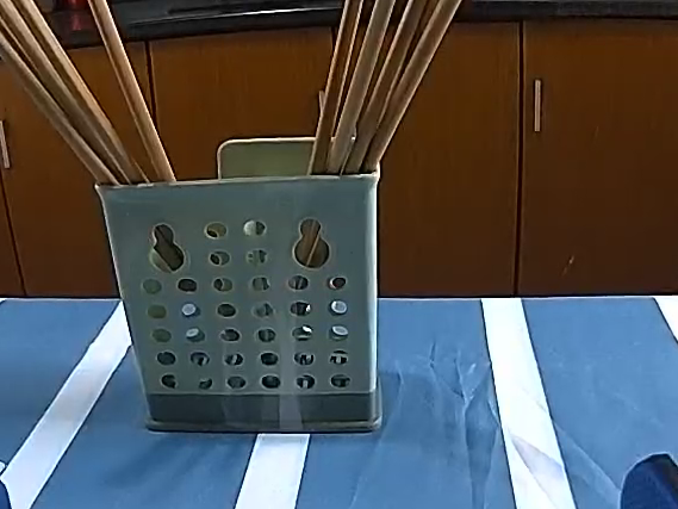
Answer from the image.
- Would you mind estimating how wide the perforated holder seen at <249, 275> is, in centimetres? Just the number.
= 12.7
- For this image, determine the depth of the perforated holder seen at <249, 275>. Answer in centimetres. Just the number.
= 35.0
